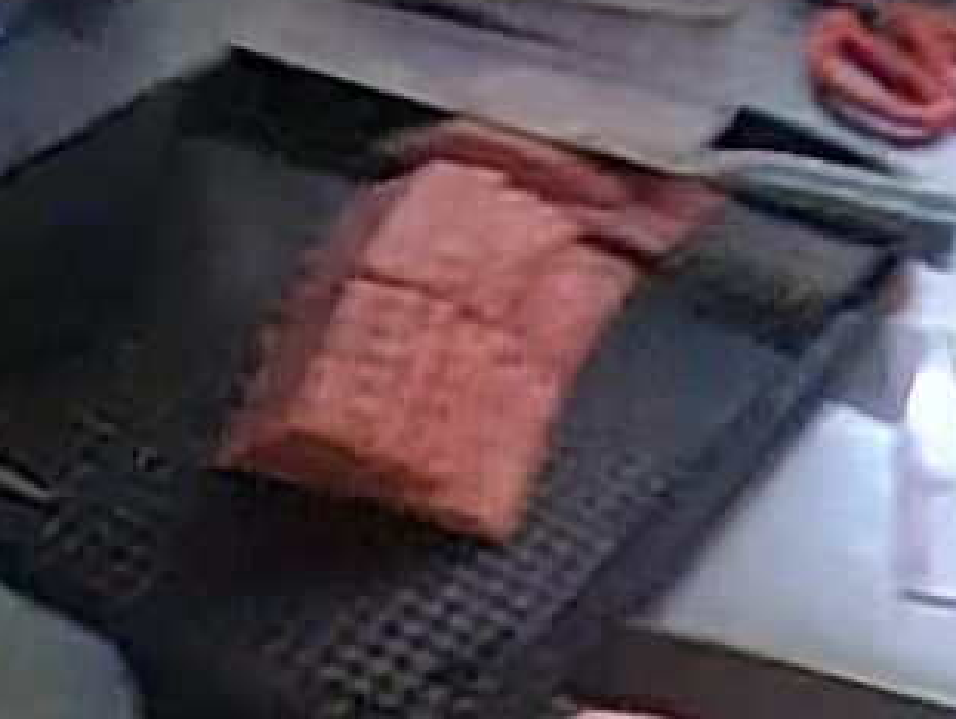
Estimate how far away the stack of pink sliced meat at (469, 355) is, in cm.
74.4
